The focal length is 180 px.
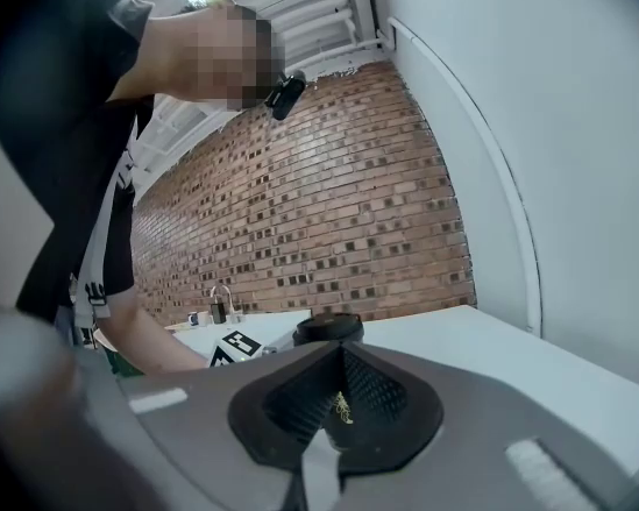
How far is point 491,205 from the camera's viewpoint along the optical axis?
41.4 centimetres

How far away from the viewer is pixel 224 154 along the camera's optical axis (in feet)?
4.158

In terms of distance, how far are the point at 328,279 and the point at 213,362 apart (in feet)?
2.318

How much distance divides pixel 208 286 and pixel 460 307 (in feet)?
5.142

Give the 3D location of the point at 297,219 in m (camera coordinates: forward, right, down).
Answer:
(0.975, -0.125, -0.201)

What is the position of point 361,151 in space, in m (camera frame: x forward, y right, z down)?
(0.862, 0.218, -0.572)

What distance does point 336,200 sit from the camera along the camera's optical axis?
896mm

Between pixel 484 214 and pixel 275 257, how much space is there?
1.029 m

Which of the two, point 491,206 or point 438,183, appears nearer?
point 491,206

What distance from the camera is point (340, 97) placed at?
3.056 ft

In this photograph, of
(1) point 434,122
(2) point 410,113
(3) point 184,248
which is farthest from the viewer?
(3) point 184,248

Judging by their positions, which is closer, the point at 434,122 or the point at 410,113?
the point at 434,122

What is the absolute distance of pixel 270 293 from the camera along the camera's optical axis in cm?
101.6

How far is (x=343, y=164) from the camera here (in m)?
0.894

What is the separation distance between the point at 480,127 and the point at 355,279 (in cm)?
79.5

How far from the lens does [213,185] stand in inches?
50.18

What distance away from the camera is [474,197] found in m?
0.515

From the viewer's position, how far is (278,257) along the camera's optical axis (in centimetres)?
100.5

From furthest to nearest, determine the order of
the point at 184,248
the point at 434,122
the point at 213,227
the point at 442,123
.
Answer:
the point at 184,248
the point at 213,227
the point at 434,122
the point at 442,123

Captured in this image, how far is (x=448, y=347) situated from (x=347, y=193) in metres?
0.797

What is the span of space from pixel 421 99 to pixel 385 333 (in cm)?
120.8

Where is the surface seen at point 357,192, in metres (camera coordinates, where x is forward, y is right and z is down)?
(0.858, 0.193, -0.326)

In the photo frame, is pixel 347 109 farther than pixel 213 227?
No
